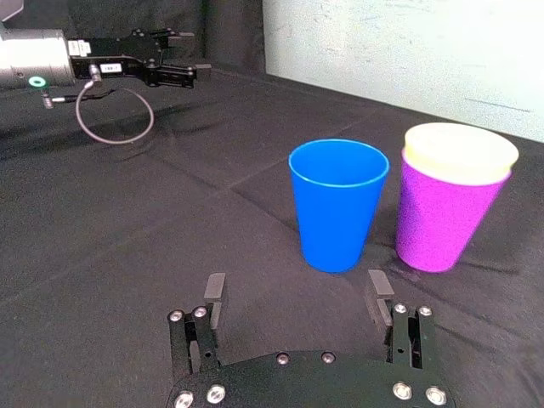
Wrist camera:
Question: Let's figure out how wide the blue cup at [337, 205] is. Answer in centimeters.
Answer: 5.6

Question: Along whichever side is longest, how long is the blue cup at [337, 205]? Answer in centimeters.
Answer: 9.4

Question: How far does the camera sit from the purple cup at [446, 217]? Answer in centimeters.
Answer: 20.6

